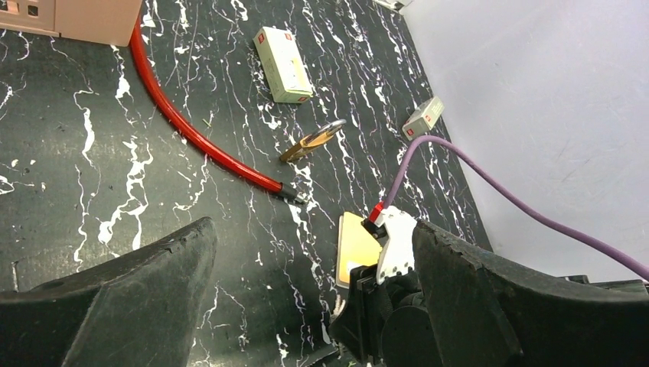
How far do I need to slide sideways to line up with the yellow spiral notebook at [359, 248] (centimetres)?
right: 6.2 centimetres
What distance separates the yellow spiral notebook at [359, 248] from the camera (centimetres)?
48.7 centimetres
